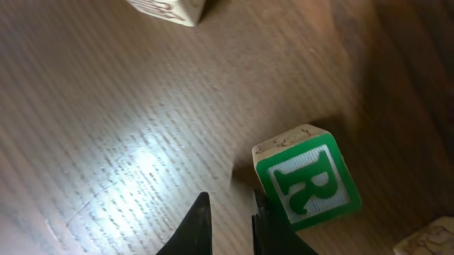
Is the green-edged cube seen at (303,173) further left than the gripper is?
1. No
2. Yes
1. No
